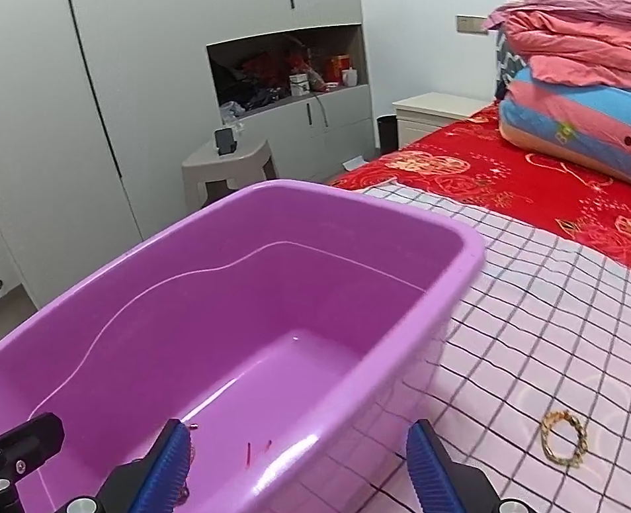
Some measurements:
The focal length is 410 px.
checked cloth (x, y): (594,347)
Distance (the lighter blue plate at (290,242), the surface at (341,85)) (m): No lighter blue plate visible
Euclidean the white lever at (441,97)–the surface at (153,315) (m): Can't see any white lever
